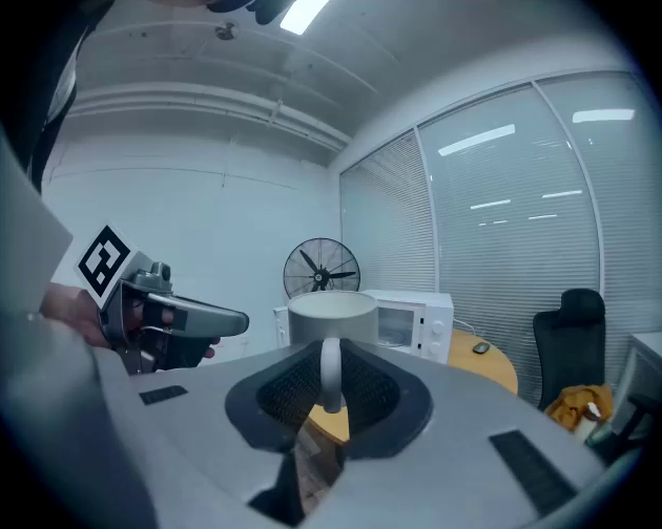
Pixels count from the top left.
I want to know how far the point at [248, 220] is from the camera. [m]
=> 1.54
So how far away from us is the point at [414, 268] in this picture in m?
=> 1.16
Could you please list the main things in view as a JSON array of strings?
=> ["mug", "gripper jaws", "hand-held gripper device with a black-and-white marker", "fan", "microwave", "wooden table", "computer mouse", "office chair", "orange-brown cloth item", "windows with blinds", "ceiling light"]
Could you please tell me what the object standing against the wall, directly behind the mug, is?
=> A black fan
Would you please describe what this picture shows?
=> A gripper holds a light-colored mug by its handle in a white-walled room, with a second hand-held gripper device on the left and a fan, a white microwave, a wooden table and a black office chair in the background.
How far from the camera would you say the point at [354, 187] is in m?
=> 1.70
I want the one farther from the camera, the point near [331, 317] or the point at [416, 216].
=> point at [416, 216]
